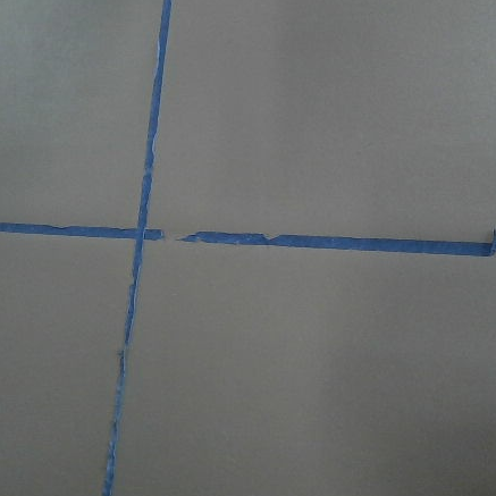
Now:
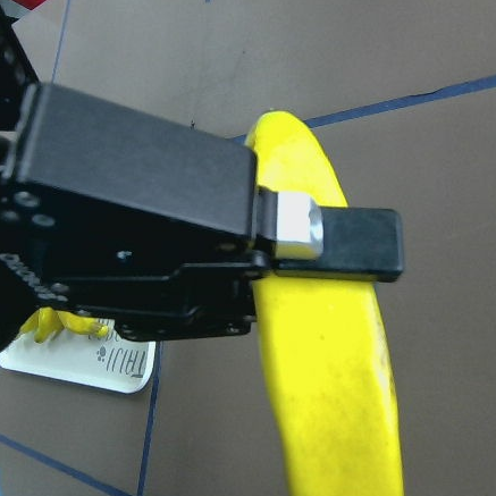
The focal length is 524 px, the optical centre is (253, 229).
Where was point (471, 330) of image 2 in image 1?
[62, 433]
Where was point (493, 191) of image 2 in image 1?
[89, 324]
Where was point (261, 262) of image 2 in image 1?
out of view
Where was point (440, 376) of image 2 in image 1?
[40, 466]
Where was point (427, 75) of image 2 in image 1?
[60, 211]
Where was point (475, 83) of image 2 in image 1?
[90, 229]
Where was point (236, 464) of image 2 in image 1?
out of view
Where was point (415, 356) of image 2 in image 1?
[26, 449]
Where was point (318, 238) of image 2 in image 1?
out of view
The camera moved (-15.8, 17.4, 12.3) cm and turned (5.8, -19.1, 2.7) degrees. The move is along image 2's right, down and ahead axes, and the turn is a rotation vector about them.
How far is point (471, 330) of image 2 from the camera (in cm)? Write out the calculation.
In image 1: (62, 433)
Lens distortion: small
With the camera's turn undone = (62, 433) rotated by (-5.8, 19.1, -2.7) degrees = (251, 487)
Shift in x = 251 - 471 = -220 px
Pixels from centre = 251 - 253 = -2 px
Depth = (focal length * move right - pixels from centre * move ahead) / shift = (524 * (-15.8) - (-2) * 12.3) / (-220) = (-8279.2 - (-24.6)) / (-220) = -8254.6 / (-220) = 37.5 cm
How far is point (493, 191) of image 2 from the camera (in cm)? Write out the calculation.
In image 1: (89, 324)
Lens distortion: small
With the camera's turn undone = (89, 324) rotated by (-5.8, 19.1, -2.7) degrees = (273, 378)
Shift in x = 273 - 493 = -220 px
Pixels from centre = 273 - 253 = 20 px
Depth = (focal length * move right - pixels from centre * move ahead) / shift = (524 * (-15.8) - 20 * 12.3) / (-220) = (-8279.2 - 246) / (-220) = -8525.2 / (-220) = 38.8 cm
